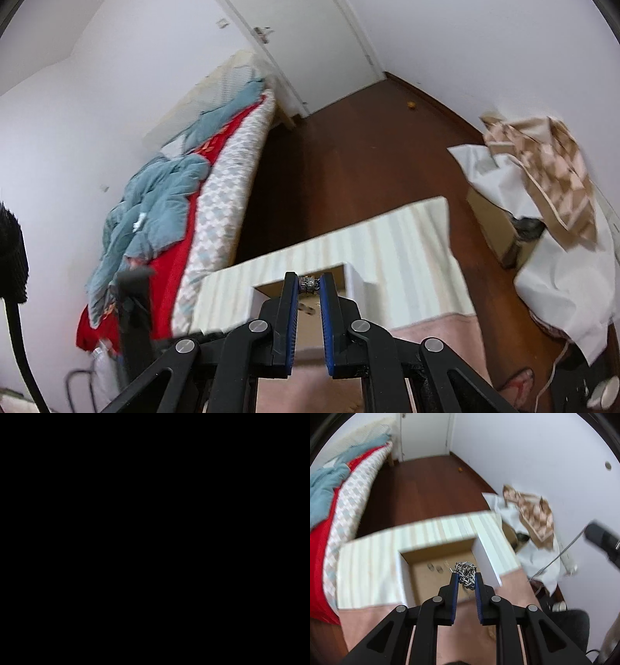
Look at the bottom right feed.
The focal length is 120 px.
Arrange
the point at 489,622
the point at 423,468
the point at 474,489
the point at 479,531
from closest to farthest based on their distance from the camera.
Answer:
the point at 489,622
the point at 479,531
the point at 474,489
the point at 423,468

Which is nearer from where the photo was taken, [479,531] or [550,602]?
[479,531]

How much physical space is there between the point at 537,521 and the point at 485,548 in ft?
2.025

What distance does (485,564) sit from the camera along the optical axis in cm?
25.9

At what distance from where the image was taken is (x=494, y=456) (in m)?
0.973

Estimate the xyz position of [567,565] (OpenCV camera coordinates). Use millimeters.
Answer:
(708, 174, 591)

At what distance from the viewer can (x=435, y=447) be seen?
1.655 metres

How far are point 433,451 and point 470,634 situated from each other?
2.430 m

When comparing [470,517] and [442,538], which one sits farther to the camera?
[470,517]

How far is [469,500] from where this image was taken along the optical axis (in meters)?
1.155

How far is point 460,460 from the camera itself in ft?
5.342

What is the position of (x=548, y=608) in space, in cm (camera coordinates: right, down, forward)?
(62.5, 50.8, 62.2)

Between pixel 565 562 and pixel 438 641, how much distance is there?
2.840 feet

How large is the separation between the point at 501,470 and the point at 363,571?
121.2cm

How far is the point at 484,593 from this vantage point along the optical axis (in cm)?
8.3

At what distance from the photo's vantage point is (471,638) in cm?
19.9

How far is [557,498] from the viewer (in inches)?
22.58

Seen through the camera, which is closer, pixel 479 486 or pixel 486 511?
pixel 486 511

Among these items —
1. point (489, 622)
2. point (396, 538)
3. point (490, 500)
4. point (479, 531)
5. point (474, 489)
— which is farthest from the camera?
point (474, 489)

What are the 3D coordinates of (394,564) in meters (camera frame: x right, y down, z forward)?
(-0.179, 0.065, 0.265)

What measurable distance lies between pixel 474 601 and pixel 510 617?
220 mm

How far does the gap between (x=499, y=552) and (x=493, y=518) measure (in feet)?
0.427

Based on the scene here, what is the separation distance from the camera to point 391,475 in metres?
1.294
